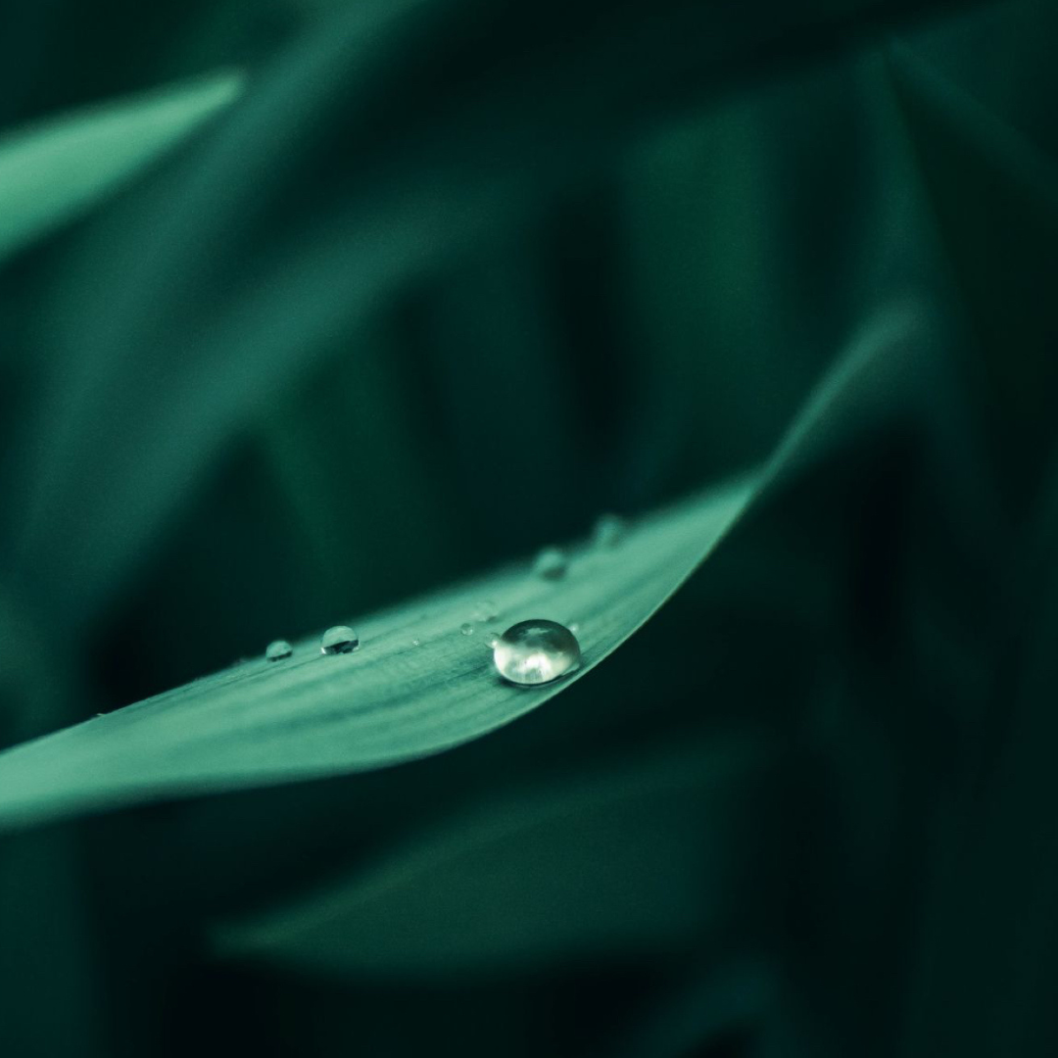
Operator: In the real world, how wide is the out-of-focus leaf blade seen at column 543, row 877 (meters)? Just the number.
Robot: 0.009
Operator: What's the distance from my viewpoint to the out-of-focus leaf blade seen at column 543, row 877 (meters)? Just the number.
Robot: 0.087
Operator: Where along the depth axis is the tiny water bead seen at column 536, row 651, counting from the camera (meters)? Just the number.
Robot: 0.065
